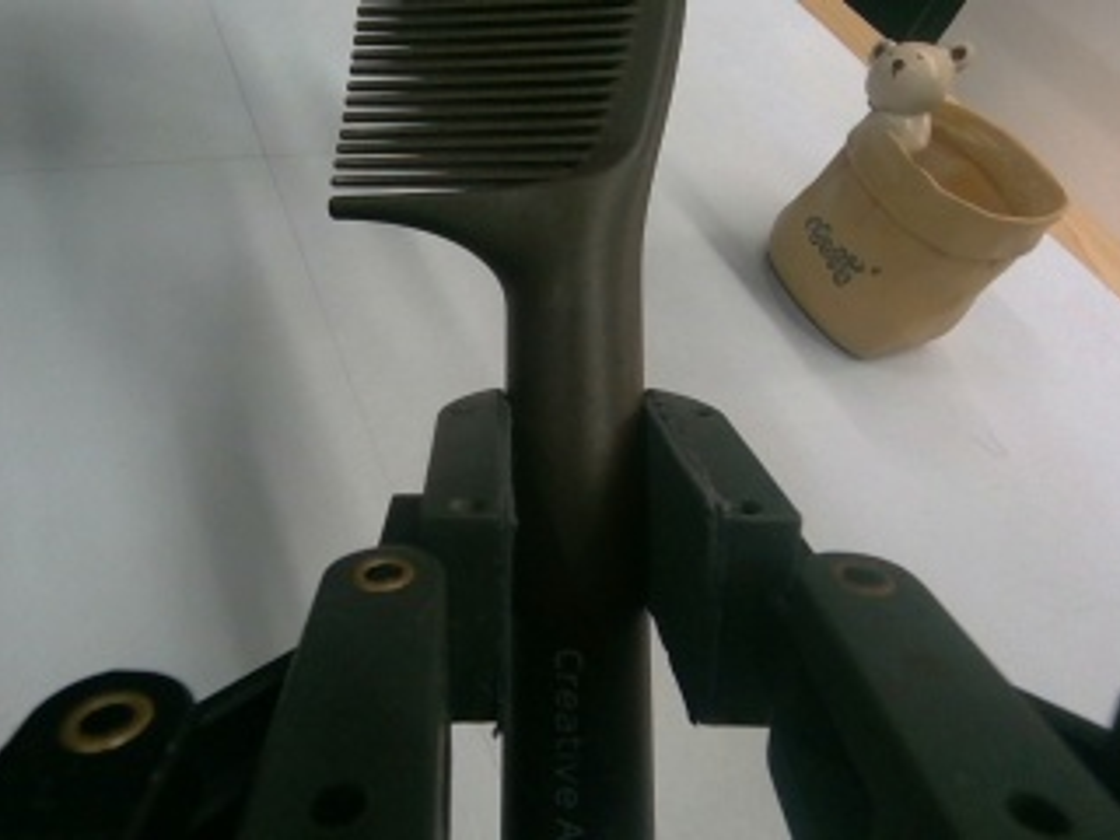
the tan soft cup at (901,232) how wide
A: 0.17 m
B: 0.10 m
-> B
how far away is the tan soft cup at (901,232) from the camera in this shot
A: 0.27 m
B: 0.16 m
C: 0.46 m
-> A
